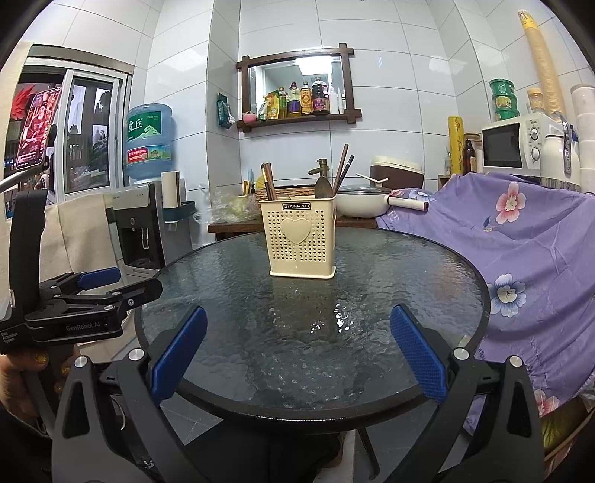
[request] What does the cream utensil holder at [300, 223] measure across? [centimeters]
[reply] I'd put it at 13 cm.
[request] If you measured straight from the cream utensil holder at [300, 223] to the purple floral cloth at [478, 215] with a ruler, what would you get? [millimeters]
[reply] I'd say 775 mm.
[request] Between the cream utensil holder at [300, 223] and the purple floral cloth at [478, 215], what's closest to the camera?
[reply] Closer: the cream utensil holder
